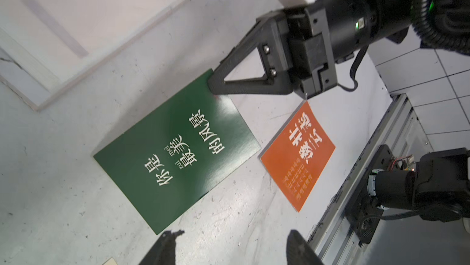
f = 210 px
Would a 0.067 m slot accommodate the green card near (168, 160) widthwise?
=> no
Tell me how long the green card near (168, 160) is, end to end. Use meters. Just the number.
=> 0.137
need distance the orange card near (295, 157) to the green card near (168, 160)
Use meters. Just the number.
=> 0.203
